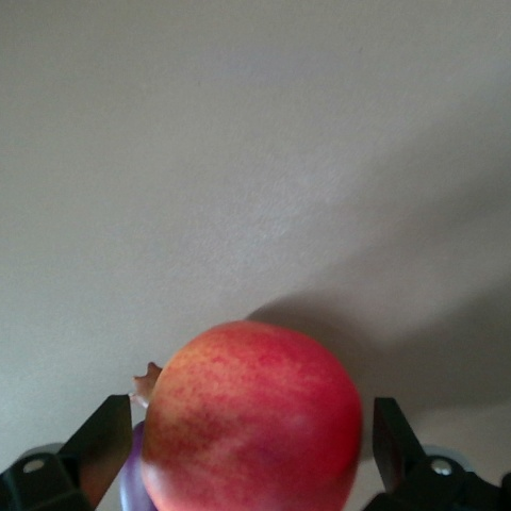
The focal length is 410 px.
the fruit near (254, 415) distance (gripper tips) (centimeters):
3.8
